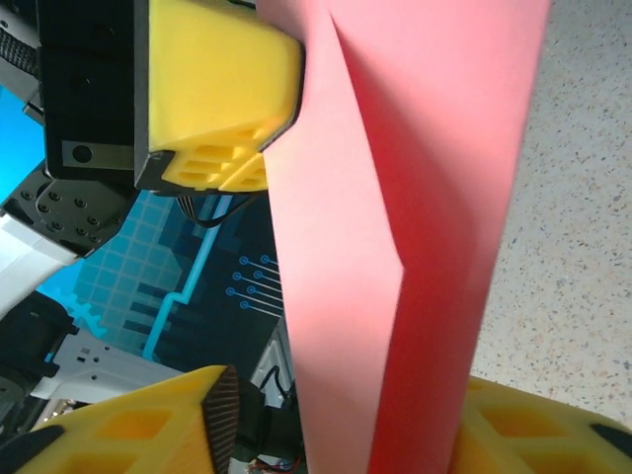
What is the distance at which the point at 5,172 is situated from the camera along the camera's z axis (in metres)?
0.540

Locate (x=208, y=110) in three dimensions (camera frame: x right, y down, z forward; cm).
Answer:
(-2.1, -2.5, 7.5)

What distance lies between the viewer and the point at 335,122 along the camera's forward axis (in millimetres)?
64

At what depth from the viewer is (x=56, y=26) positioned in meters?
0.114

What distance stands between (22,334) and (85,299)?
1.295 feet

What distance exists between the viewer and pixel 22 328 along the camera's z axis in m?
0.372

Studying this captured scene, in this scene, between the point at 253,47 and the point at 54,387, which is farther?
the point at 54,387

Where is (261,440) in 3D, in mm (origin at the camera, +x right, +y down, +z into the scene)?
(-71, 252, 484)

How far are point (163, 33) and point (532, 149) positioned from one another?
37.8 centimetres

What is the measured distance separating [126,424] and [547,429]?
0.240 feet

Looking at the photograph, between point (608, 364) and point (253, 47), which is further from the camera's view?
point (608, 364)

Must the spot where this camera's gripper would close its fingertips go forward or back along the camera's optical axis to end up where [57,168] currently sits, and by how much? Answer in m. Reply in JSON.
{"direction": "forward", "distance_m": 0.039}

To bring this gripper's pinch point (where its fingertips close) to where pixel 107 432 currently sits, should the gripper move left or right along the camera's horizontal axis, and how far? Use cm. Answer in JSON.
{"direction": "left", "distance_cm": 3.7}

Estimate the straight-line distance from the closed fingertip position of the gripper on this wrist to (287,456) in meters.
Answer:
0.483

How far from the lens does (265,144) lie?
0.084 meters

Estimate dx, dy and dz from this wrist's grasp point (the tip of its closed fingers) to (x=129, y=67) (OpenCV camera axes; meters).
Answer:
(-0.064, -0.092, 0.034)

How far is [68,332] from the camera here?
1.316ft

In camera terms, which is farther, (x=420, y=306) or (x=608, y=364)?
(x=608, y=364)

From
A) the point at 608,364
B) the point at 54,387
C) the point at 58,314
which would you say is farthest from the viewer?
the point at 58,314

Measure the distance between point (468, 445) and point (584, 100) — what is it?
0.376 metres

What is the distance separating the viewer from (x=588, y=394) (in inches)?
9.72

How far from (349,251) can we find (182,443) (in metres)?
0.041

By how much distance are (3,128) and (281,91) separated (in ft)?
2.089

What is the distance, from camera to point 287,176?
77mm

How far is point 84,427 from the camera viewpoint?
6.4 cm

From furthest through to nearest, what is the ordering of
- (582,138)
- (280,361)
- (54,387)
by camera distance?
(280,361) > (54,387) > (582,138)

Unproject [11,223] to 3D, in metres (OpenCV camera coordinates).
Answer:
(-0.185, -0.011, 0.231)
